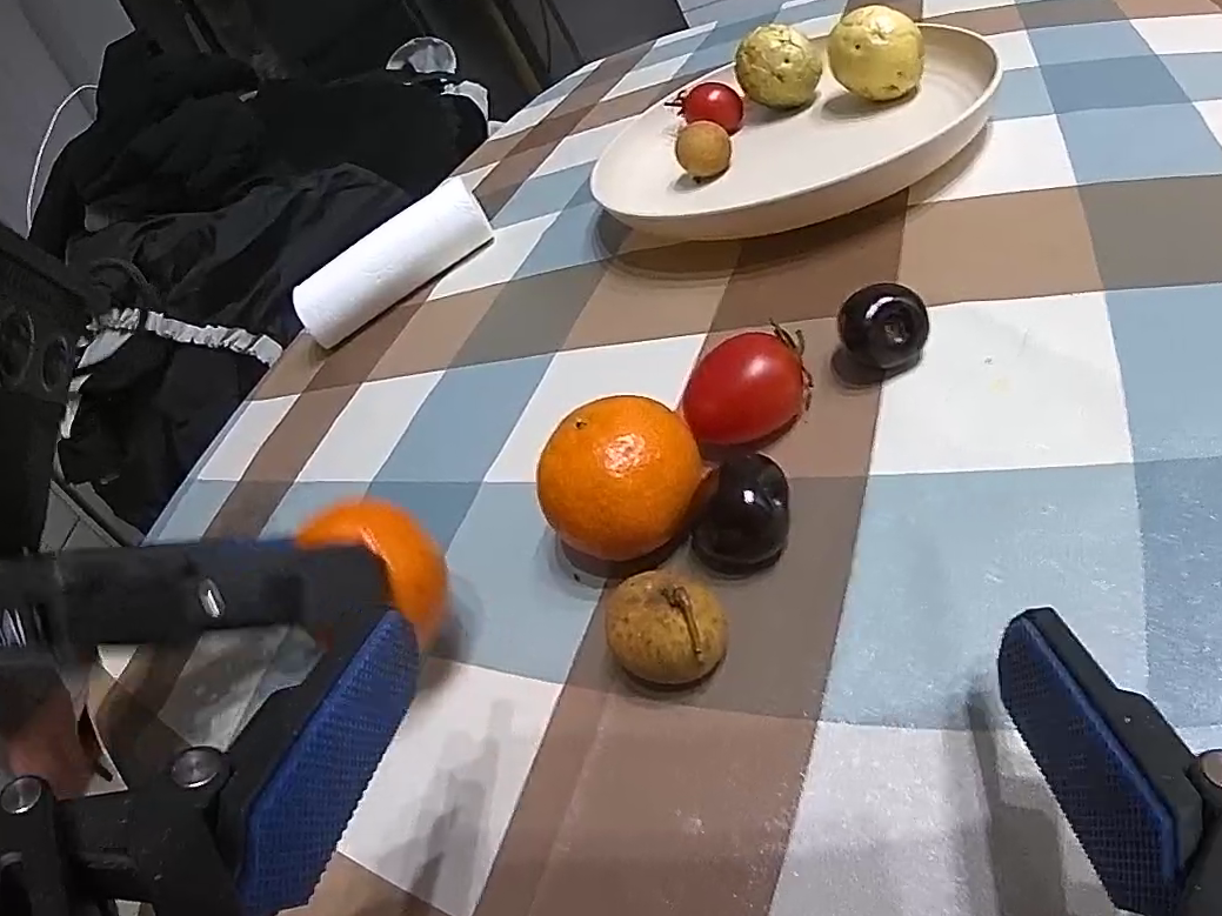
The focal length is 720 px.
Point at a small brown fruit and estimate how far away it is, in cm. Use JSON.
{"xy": [668, 627], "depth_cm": 14.9}
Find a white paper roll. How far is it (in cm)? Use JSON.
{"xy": [392, 272], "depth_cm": 39.5}
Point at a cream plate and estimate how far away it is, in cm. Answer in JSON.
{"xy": [968, 125], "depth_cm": 25.1}
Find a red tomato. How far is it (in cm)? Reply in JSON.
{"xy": [747, 383], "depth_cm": 19.7}
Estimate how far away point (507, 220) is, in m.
0.44
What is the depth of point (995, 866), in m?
0.11
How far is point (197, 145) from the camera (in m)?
0.66
